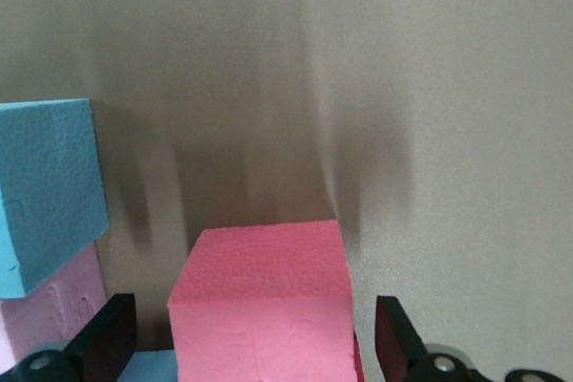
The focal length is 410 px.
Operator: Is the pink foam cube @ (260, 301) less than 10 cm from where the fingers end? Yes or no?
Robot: Yes.
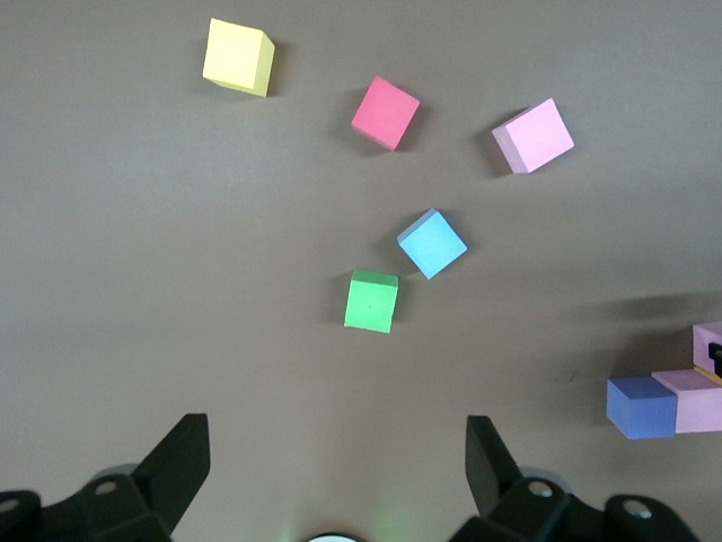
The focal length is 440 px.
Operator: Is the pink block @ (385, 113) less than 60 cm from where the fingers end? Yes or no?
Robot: Yes.
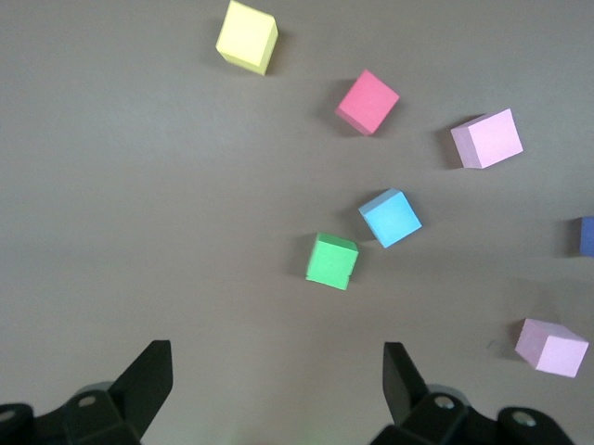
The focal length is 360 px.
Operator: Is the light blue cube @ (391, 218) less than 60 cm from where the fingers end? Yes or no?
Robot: Yes.
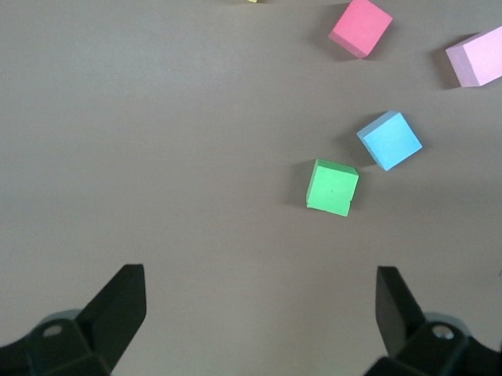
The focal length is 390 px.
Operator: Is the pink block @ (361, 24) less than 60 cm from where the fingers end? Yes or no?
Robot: Yes.
